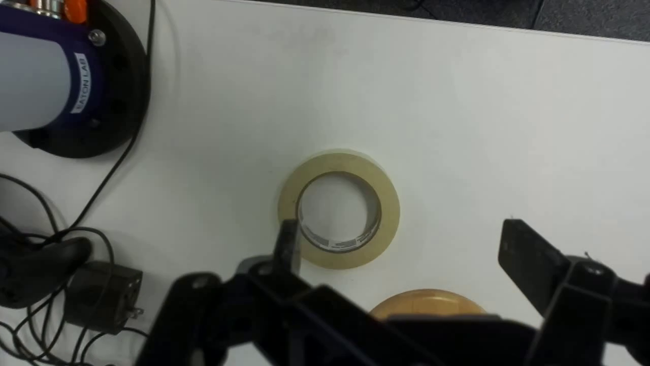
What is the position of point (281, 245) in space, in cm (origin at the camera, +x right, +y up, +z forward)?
(-1.6, -2.2, 13.3)

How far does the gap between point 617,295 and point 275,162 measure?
30.1 centimetres

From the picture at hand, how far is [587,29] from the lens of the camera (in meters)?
0.94

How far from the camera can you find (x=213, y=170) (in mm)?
380

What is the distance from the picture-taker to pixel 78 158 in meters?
0.37

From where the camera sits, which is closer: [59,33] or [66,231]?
[59,33]

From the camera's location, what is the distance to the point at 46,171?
15.45 inches

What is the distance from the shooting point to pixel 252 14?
0.34 m

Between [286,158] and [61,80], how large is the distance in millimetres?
195

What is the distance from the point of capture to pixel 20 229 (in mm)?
409

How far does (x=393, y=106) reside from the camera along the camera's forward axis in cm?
34.8

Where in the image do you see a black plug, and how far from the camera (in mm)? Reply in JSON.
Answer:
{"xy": [103, 294], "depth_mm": 367}

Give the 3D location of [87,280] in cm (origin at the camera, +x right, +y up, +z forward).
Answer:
(-23.7, -9.6, 37.0)

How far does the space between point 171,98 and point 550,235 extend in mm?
394

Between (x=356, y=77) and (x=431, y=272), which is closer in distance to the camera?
(x=356, y=77)

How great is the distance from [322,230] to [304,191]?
0.04 m

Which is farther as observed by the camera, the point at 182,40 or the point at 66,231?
the point at 66,231

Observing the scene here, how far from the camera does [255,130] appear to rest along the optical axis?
1.202 feet
